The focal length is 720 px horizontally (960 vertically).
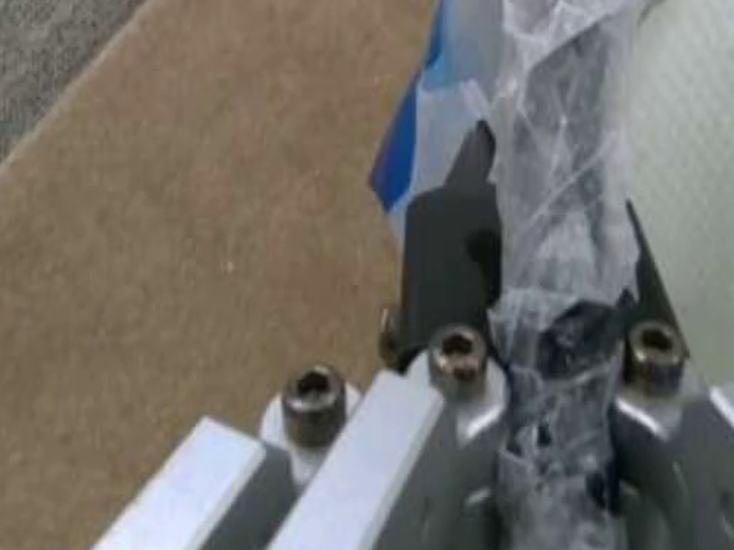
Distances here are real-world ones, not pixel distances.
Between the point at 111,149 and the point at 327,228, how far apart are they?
145 mm

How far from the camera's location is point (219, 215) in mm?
480

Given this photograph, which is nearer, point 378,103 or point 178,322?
point 178,322

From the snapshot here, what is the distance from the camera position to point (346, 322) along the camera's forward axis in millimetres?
470

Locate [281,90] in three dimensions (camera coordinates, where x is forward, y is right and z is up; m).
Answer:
(0.511, -0.058, 0.098)

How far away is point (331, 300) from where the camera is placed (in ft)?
1.550

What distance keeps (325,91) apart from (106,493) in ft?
0.778

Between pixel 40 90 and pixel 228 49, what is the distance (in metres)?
0.123

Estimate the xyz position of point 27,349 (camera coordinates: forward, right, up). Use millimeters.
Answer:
(443, -194, -31)

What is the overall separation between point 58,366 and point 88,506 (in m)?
0.064

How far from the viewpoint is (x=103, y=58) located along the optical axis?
505mm

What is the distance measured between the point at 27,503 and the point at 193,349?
0.343ft

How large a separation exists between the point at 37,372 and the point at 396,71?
274 mm

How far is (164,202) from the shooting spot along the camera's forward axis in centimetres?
47.8

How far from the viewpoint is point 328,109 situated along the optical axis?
51.1cm

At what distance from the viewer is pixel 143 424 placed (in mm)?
441

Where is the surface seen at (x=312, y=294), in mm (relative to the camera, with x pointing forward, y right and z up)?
(472, -33, -8)

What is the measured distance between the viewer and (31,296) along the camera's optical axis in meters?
0.452

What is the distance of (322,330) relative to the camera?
46.7cm
